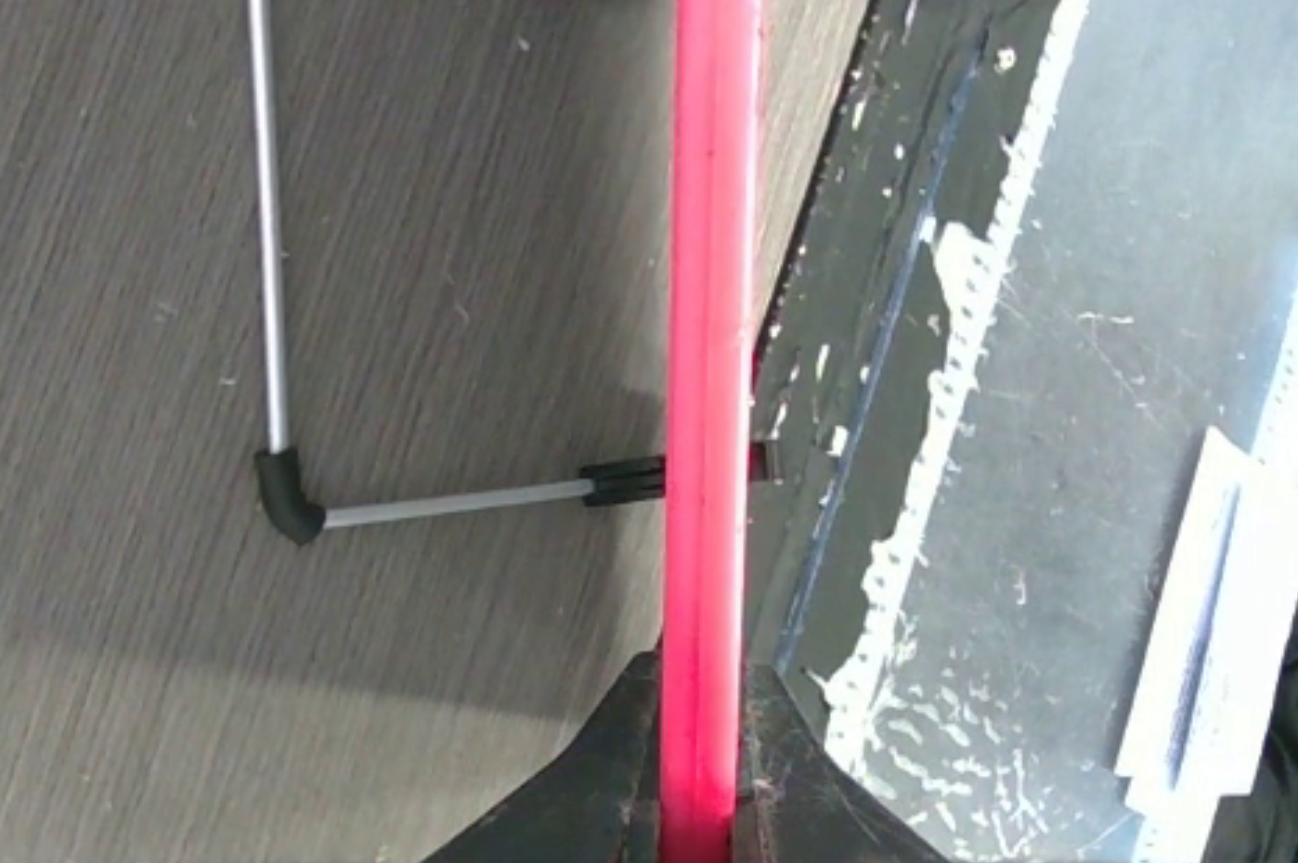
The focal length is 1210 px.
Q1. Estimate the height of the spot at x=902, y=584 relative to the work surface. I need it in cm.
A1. approx. 0.0 cm

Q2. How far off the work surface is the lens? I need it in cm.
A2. approx. 29.6 cm

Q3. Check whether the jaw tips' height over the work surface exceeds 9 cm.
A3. yep

